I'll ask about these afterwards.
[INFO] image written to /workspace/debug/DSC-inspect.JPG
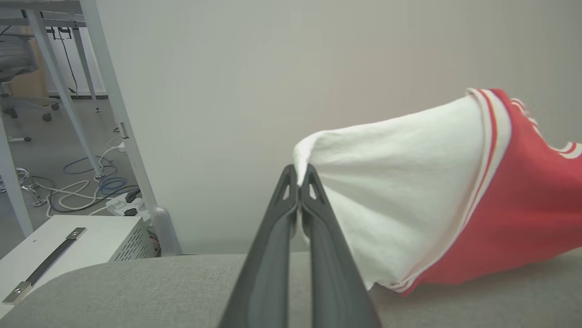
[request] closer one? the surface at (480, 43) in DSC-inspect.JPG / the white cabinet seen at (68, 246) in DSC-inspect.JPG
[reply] surface at (480, 43) in DSC-inspect.JPG
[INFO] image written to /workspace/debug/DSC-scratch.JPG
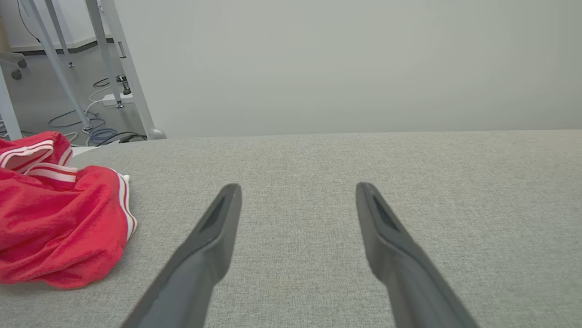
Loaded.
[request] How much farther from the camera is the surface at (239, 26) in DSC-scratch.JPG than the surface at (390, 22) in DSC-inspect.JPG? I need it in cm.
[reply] 26.0
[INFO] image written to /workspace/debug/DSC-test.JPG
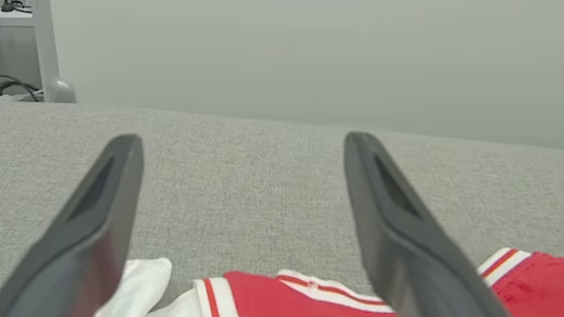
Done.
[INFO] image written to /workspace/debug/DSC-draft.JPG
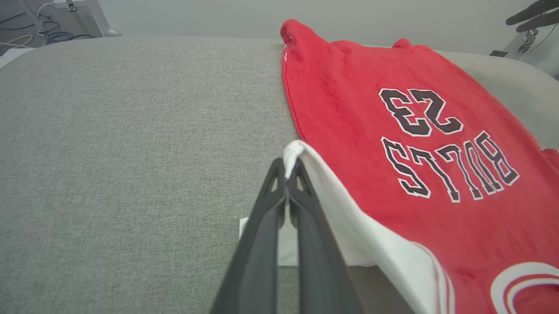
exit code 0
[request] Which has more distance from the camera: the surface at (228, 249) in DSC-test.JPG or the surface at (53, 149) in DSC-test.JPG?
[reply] surface at (53, 149) in DSC-test.JPG
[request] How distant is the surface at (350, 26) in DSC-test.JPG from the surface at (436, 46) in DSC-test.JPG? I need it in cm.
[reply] 10.8
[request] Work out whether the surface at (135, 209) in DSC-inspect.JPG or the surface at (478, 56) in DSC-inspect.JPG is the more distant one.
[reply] surface at (135, 209) in DSC-inspect.JPG
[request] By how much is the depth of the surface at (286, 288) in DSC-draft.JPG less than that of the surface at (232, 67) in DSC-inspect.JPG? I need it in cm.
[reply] 22.0
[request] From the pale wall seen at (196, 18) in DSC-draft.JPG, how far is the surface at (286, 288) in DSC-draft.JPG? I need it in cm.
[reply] 61.2
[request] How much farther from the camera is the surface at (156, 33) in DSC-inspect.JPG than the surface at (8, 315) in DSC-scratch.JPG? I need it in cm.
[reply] 12.3
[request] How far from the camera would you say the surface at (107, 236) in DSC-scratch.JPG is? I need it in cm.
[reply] 24.2
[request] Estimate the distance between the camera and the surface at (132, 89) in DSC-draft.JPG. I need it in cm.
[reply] 23.6
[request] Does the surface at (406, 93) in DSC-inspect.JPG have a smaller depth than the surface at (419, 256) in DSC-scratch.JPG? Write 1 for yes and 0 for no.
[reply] 0
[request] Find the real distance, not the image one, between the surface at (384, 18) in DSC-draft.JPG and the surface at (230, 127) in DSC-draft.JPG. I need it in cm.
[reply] 57.1
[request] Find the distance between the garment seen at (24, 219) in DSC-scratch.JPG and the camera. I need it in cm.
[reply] 21.6
